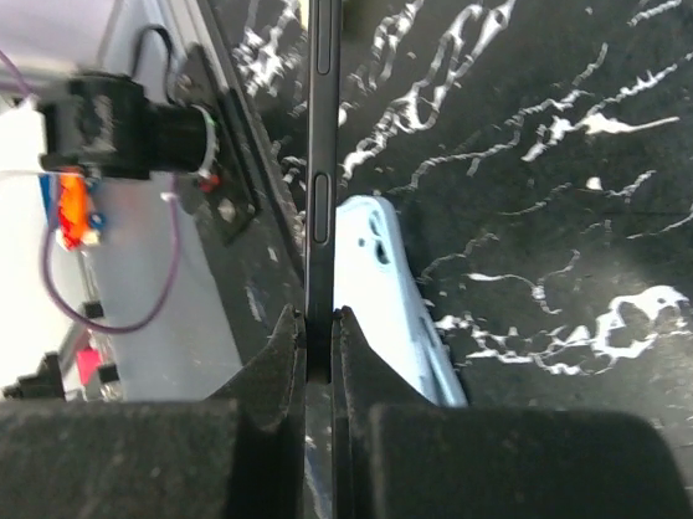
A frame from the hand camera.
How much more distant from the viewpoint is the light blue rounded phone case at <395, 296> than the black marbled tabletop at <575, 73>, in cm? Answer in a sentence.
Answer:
Seen from the camera, the light blue rounded phone case at <395, 296> lies further off than the black marbled tabletop at <575, 73> by about 7 cm.
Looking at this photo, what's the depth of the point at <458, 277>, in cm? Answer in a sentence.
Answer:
The point at <458, 277> appears at a camera distance of 28 cm.
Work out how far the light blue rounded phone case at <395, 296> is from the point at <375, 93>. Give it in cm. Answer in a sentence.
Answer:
As the crow flies, the light blue rounded phone case at <395, 296> to the point at <375, 93> is 13 cm.
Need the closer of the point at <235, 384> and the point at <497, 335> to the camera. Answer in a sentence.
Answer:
In the depth comparison of the point at <235, 384> and the point at <497, 335>, the closer one is the point at <235, 384>.
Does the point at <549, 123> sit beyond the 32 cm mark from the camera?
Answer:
nope
